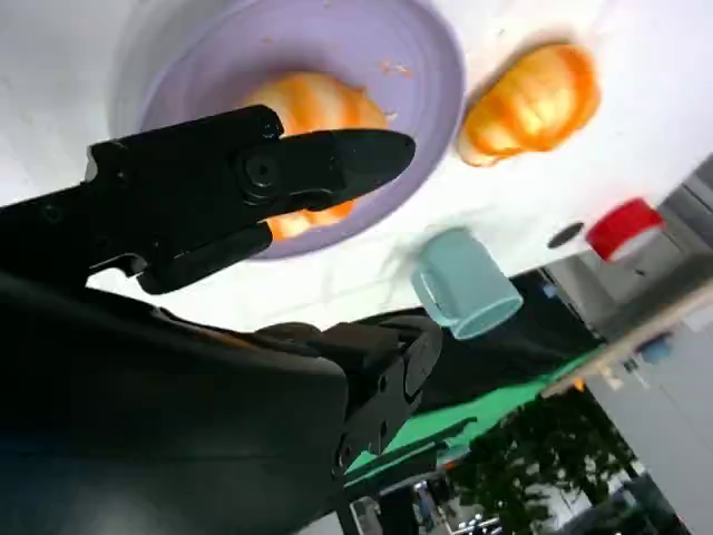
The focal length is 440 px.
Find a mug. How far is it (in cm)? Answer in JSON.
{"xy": [461, 287], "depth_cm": 43.8}
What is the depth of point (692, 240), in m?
1.928
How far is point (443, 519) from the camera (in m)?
4.306
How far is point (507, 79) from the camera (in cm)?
29.6
